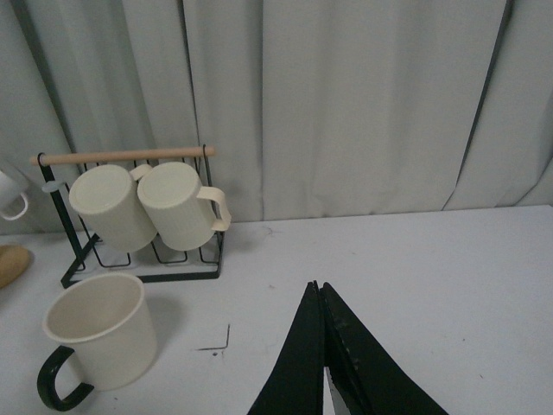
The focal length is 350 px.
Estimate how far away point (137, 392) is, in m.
0.355
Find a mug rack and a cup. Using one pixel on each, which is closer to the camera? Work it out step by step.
Mug rack: pixel (199, 156), depth ≈ 47.4 cm
Cup: pixel (98, 320), depth ≈ 39.3 cm
Comparison: 39.3 < 47.4
Closer to the camera: cup
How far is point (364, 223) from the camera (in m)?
0.627
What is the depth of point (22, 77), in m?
0.453
